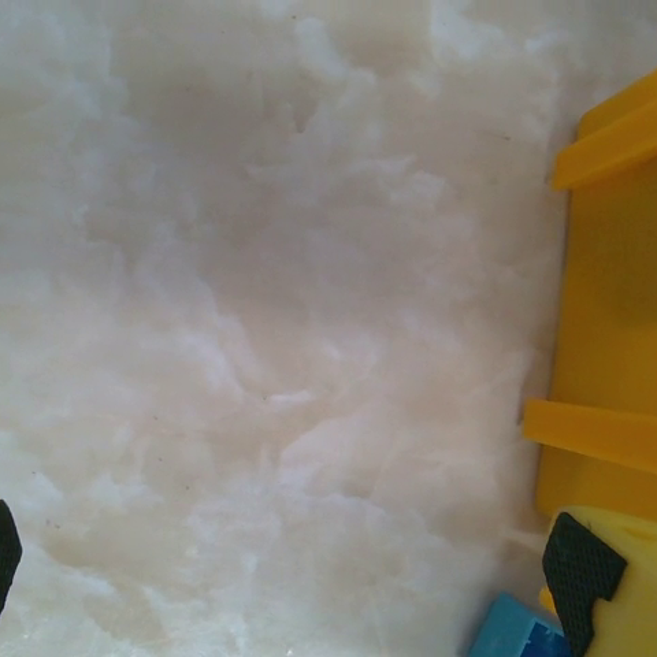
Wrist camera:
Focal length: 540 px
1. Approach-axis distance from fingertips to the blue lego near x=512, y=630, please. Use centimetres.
approximately 4.3 centimetres
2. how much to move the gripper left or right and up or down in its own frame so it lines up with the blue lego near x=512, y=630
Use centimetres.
right: 7.5 centimetres / down: 8.9 centimetres
